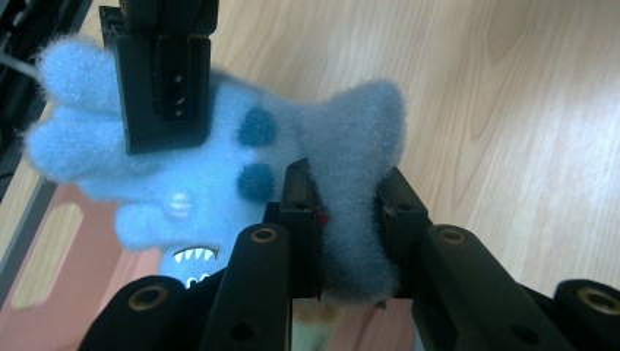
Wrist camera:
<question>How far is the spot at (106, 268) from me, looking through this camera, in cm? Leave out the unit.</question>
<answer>28.1</answer>
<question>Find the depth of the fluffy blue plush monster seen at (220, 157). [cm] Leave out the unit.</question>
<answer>9.7</answer>
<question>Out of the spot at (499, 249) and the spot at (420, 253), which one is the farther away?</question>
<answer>spot at (499, 249)</answer>
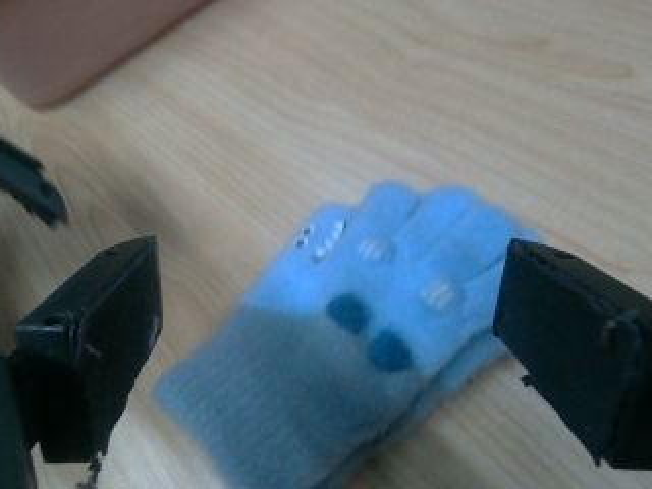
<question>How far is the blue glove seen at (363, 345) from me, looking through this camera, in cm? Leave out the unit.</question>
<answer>14.4</answer>
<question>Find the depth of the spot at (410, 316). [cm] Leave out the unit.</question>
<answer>14.8</answer>
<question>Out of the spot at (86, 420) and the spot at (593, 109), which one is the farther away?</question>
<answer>spot at (593, 109)</answer>
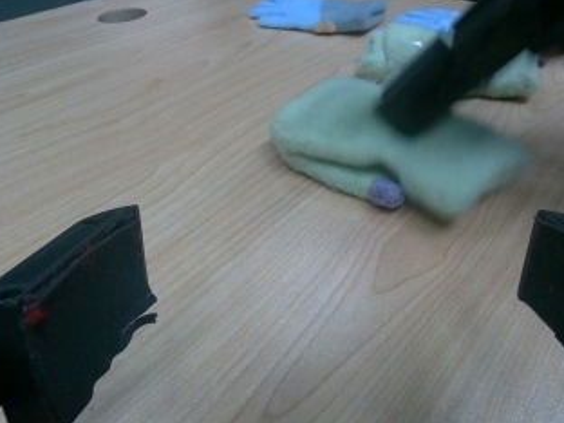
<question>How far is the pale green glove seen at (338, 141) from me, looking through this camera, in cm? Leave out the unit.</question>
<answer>18.3</answer>
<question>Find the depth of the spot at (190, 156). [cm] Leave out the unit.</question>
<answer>21.8</answer>
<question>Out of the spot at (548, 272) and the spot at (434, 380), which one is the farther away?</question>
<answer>spot at (434, 380)</answer>
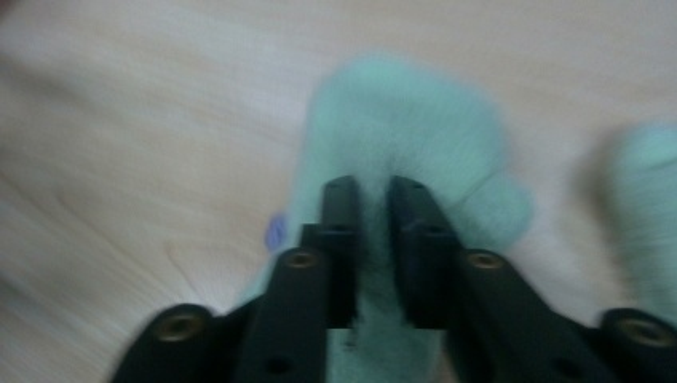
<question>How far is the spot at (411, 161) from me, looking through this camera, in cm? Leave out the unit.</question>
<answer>9.5</answer>
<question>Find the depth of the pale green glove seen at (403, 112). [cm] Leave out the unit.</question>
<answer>9.6</answer>
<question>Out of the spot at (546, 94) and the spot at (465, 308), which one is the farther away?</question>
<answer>spot at (546, 94)</answer>
